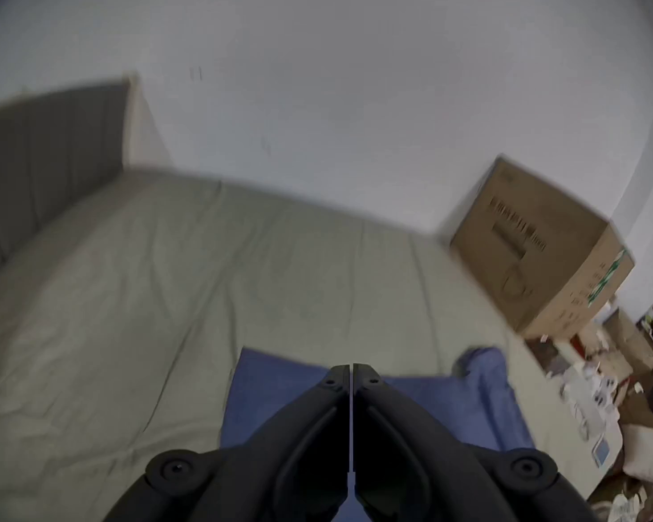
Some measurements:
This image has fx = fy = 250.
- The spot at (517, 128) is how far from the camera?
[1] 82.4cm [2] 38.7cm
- 1
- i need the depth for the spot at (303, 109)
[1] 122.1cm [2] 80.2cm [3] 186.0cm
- 2
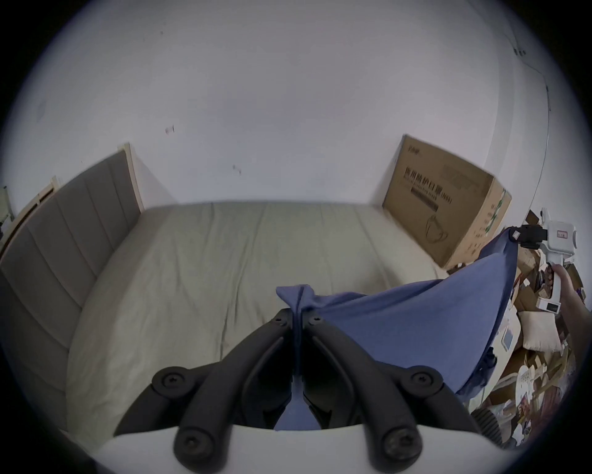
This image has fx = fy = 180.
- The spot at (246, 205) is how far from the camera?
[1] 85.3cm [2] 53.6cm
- 1
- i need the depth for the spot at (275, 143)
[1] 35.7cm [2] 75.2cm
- 2
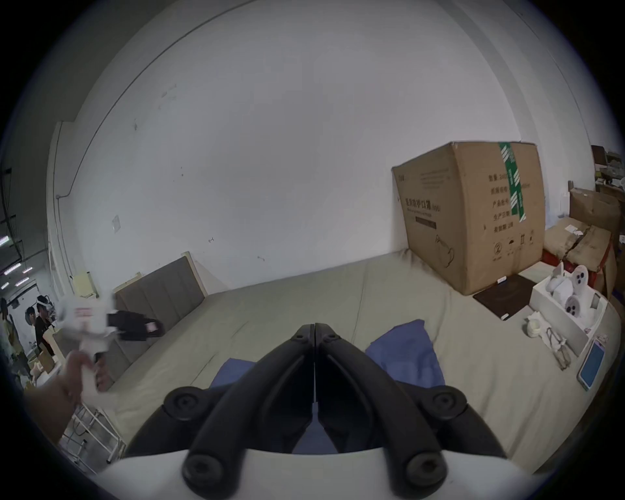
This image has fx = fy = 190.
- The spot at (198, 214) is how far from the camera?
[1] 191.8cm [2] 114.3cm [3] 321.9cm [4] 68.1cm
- 2
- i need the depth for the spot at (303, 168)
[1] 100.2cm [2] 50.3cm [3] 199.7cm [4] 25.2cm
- 1
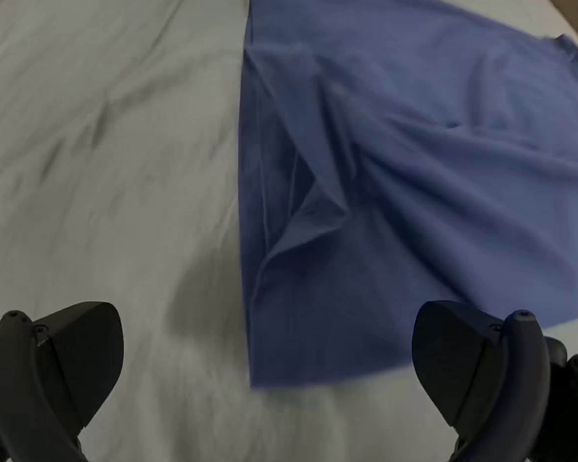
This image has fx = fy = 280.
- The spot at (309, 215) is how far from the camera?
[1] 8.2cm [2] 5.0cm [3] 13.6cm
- 3
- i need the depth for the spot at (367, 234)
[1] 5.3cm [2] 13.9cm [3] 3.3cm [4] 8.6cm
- 2
